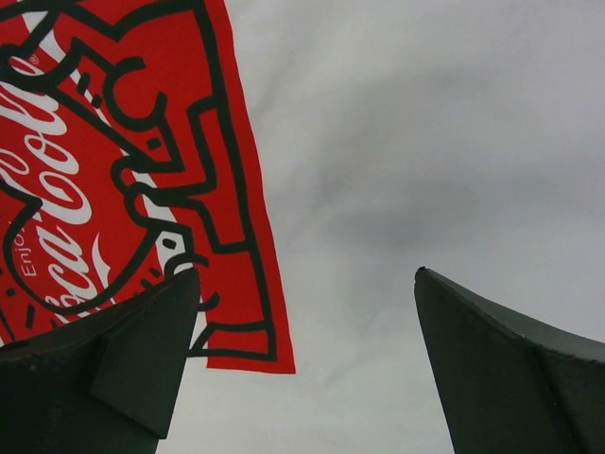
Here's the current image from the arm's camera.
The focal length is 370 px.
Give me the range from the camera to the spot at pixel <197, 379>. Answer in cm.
Around 27.9 cm.
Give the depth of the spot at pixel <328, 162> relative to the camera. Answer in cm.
I'd say 20.2 cm.
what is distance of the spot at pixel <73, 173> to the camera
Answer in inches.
The camera is 9.4 in from the spot at pixel <73, 173>.
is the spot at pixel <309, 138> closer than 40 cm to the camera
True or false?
true
